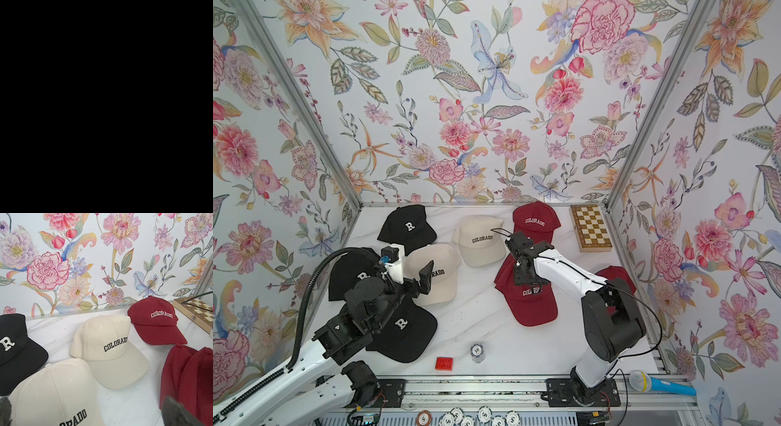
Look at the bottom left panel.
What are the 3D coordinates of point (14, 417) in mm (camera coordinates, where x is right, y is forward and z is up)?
(-157, 242, -156)

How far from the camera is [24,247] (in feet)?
1.556

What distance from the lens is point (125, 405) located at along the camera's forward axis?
0.368 meters

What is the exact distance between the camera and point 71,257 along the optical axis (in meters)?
0.552

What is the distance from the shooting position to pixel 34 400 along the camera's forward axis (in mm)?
246

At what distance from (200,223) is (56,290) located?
0.637 meters

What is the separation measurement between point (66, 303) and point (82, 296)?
0.073 meters

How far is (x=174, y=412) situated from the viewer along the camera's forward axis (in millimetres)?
88

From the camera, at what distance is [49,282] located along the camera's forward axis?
1.852 feet

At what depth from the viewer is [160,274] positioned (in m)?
0.755

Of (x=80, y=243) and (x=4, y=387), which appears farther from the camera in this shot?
(x=80, y=243)

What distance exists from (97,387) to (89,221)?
0.489m

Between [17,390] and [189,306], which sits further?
[189,306]

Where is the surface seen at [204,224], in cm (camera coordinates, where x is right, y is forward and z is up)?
(39.6, 68.7, 36.6)

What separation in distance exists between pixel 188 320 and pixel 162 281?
21.1 centimetres

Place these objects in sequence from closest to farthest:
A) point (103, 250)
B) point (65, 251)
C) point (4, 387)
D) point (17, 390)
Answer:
point (17, 390), point (4, 387), point (65, 251), point (103, 250)

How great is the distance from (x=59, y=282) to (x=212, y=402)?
546 mm

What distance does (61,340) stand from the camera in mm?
496

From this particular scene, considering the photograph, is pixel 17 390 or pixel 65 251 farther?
pixel 65 251

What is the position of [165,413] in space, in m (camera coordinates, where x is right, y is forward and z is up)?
(0.034, 0.097, -0.052)

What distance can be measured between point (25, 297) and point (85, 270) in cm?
25.3

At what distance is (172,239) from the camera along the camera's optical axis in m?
0.676

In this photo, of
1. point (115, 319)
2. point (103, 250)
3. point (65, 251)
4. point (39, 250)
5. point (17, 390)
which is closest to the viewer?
point (17, 390)
